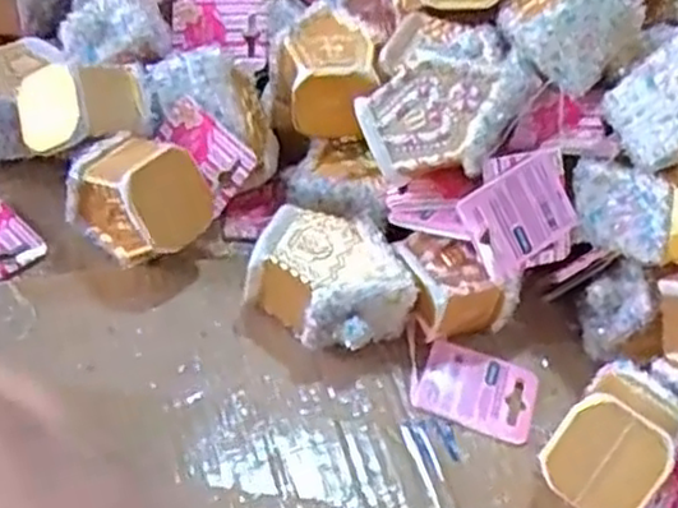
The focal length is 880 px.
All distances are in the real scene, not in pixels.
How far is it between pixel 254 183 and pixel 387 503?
0.686ft

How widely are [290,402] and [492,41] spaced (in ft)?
0.753

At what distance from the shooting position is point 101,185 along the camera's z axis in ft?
1.525

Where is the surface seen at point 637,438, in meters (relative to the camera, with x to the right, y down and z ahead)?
(0.130, 0.080, 0.386)

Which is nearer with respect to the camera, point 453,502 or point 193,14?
point 453,502

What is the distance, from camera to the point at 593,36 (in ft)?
1.519

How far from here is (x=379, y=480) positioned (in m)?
0.428

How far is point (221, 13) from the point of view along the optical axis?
0.556 metres

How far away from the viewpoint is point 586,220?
0.471 m

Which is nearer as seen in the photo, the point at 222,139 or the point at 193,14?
the point at 222,139

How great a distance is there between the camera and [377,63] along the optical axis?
524 millimetres

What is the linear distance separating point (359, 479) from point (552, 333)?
0.504 feet

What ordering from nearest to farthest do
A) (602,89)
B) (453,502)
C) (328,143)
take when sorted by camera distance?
(453,502) → (602,89) → (328,143)

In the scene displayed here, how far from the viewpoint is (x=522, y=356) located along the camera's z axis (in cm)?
49.2

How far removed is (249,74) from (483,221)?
17.6 centimetres

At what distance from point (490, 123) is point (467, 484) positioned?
0.594 feet

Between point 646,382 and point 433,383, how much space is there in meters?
0.107

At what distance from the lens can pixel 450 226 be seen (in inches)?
18.68

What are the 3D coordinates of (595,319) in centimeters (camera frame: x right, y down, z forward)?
(14.2, 3.6, 49.0)

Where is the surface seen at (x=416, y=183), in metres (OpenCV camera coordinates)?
(0.043, -0.039, 0.488)

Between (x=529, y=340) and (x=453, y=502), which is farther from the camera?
(x=529, y=340)

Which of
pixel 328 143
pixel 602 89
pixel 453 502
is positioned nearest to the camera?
pixel 453 502

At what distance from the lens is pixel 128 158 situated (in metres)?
0.465
